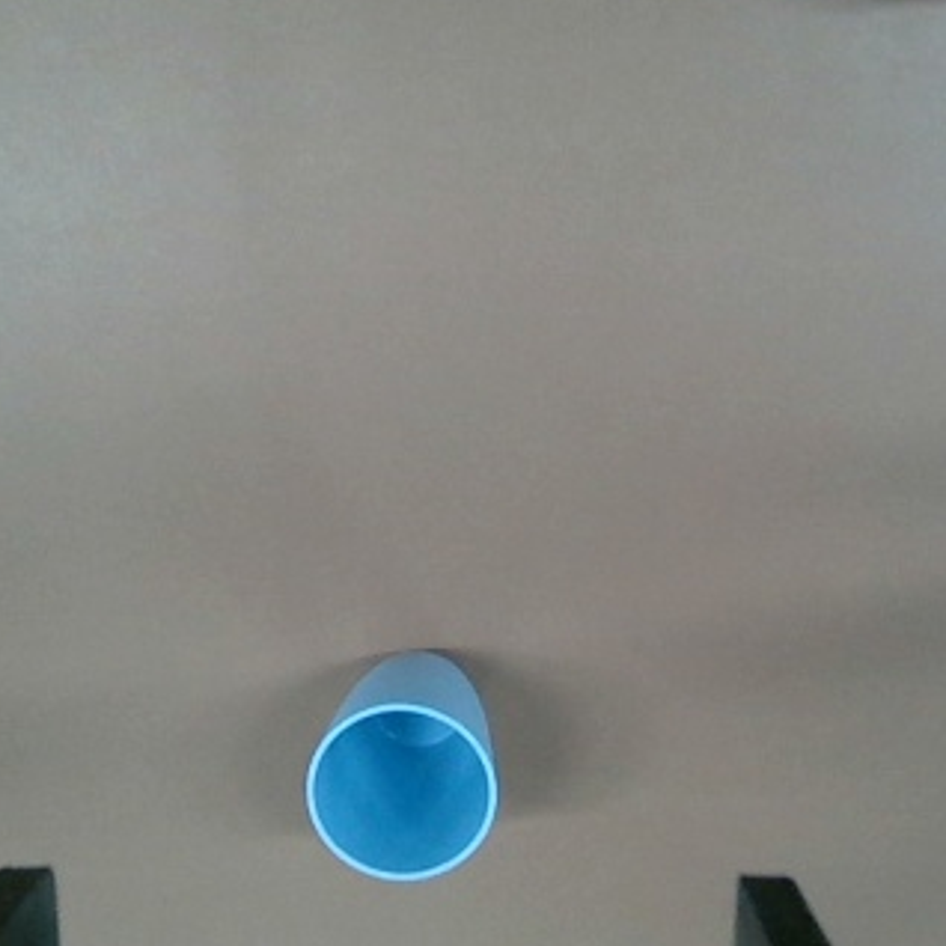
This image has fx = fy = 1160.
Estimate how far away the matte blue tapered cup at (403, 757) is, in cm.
52.8
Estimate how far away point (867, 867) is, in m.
0.587
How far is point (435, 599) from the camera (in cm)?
56.4
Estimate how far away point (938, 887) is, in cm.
58.9
